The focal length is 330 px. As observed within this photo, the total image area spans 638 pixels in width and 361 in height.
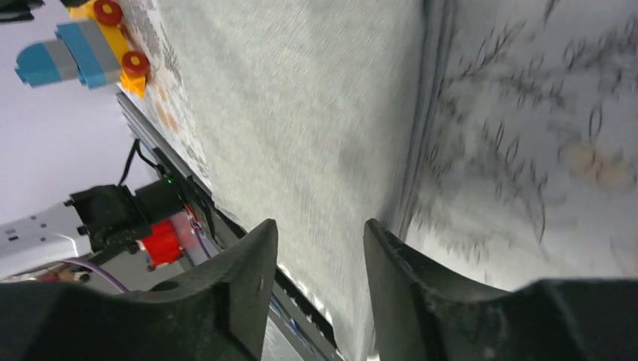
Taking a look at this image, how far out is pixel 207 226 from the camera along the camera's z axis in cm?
49.5

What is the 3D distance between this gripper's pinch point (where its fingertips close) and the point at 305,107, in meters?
0.069

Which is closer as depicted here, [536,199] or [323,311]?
[536,199]

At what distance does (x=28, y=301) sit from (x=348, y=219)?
171 millimetres

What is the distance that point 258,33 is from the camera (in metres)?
0.185

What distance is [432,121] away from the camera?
123 millimetres

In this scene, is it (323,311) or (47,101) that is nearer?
(323,311)

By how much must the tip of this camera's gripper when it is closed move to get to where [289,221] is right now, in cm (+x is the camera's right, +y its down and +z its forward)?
(-2.6, 1.2, 11.8)

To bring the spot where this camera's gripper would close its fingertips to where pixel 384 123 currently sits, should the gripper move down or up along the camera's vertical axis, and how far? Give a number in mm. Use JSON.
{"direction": "up", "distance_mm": 44}

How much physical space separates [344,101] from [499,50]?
73mm

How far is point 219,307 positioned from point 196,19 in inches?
9.11

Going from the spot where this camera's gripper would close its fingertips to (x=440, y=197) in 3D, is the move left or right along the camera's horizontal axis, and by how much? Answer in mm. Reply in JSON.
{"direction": "right", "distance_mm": 50}

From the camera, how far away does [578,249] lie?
0.102 meters

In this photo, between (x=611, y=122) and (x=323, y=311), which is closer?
(x=611, y=122)

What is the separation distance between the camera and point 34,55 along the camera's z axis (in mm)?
335

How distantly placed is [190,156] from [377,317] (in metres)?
0.366

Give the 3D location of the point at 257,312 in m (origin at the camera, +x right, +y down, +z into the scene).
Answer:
(-0.021, 0.043, 0.108)

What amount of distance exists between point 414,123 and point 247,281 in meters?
0.085

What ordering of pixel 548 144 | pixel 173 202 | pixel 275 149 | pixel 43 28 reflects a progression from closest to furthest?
pixel 548 144 → pixel 275 149 → pixel 173 202 → pixel 43 28

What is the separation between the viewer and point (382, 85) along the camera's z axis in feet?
0.434

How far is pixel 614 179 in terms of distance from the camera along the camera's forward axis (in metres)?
0.087

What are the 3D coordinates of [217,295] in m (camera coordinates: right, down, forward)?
(-0.022, 0.024, 0.069)

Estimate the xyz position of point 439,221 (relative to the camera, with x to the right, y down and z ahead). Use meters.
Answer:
(0.052, 0.016, 0.142)

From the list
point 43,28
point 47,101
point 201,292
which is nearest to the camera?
point 201,292

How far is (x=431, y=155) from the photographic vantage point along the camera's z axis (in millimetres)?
130

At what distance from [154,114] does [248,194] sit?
266mm

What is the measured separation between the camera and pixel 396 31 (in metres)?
0.117
